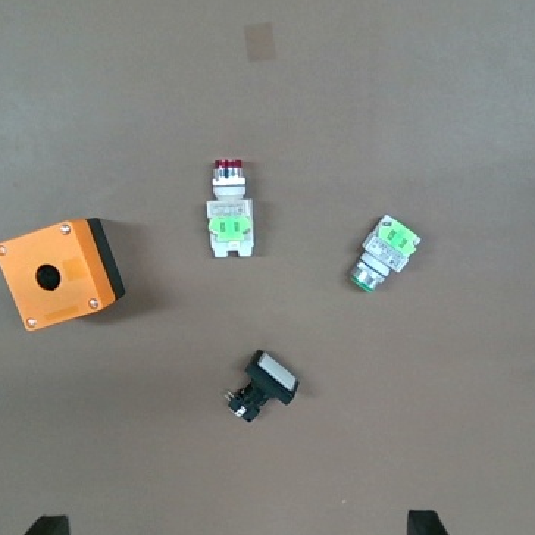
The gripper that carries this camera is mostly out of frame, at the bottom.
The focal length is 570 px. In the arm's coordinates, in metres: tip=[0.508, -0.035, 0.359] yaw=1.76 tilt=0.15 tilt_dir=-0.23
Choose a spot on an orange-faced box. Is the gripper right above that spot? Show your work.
Orange-faced box: at (59, 268)
Going straight down, the gripper lands at: (291, 287)
Offset right in the image ~ -0.187 m
Offset up in the image ~ 0.030 m
Image right, in the arm's axes = (cos(yaw), sin(yaw)) = (cos(1.76), sin(1.76)) = (-0.188, 0.982)
Image up, in the arm's axes = (-sin(yaw), cos(yaw)) = (-0.982, -0.188)
Move = offset right * image right + offset up * image up = -0.187 * (-0.188, 0.982) + 0.030 * (-0.982, -0.188) = (0.006, -0.189) m
Target = tip + move = (0.508, -0.035) + (0.006, -0.189) = (0.514, -0.224) m
Distance to move = sqrt(0.006**2 + (-0.189)**2) = 0.189 m
Lined up (within 0.02 m)? 0.189 >= 0.02, so no
